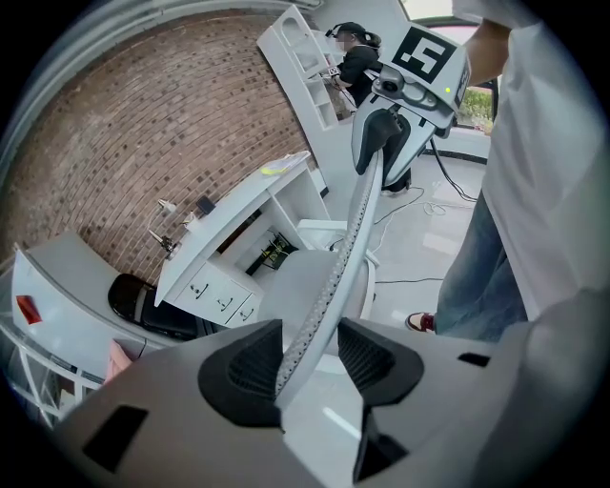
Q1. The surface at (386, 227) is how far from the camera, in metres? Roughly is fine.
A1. 1.13 m

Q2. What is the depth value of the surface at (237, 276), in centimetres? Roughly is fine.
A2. 97 cm

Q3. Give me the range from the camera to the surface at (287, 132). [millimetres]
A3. 1260 mm

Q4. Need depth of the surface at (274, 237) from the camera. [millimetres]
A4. 1488 mm

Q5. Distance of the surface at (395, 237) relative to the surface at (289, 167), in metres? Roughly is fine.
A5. 0.93 m

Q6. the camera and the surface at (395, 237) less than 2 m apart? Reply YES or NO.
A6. YES

